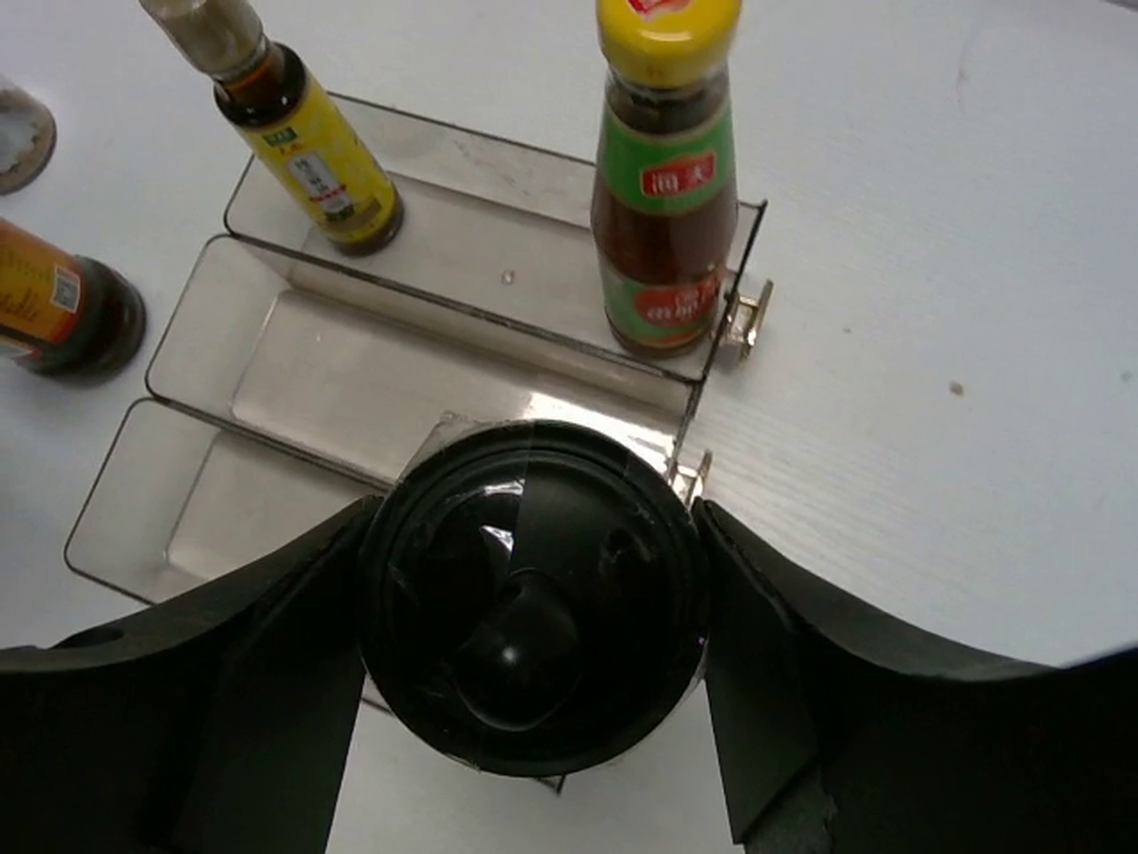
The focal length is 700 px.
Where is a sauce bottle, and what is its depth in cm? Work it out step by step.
Pixel: (665, 205)
Edge pixels: (596, 177), (735, 178)
Size in pixels = √((735 - 596)² + (178 - 177)²) = 139 px
Real size ≈ 4.2 cm
Depth = focal length × real size / size in pixels = 700 × 4.2 / 139 = 21.2 cm
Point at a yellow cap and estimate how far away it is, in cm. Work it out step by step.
Pixel: (662, 43)
Edge pixels: (601, 43), (729, 43)
Size in pixels = 729 - 601 = 128 px
Real size ≈ 2.9 cm
Depth = focal length × real size / size in pixels = 700 × 2.9 / 128 = 15.9 cm
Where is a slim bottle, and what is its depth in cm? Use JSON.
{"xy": [73, 319], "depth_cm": 32.6}
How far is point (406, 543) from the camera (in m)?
0.12
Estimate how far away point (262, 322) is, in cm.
36.3
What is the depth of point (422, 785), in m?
0.31
